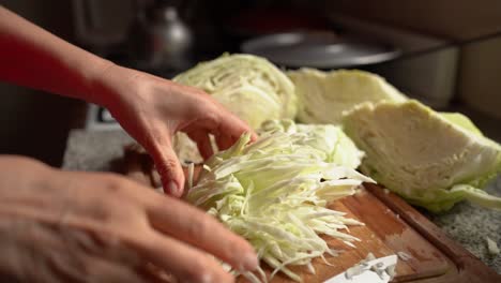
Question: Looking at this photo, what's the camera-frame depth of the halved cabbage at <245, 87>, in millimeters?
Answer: 1112 mm.

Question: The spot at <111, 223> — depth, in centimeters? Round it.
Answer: 66 cm.

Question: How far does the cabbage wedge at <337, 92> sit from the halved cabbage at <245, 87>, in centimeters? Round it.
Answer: 13 cm.

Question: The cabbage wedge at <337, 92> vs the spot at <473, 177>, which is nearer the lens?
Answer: The spot at <473, 177>.

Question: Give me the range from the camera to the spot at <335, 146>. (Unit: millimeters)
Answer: 969 mm.

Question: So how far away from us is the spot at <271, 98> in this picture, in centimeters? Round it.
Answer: 112 cm.

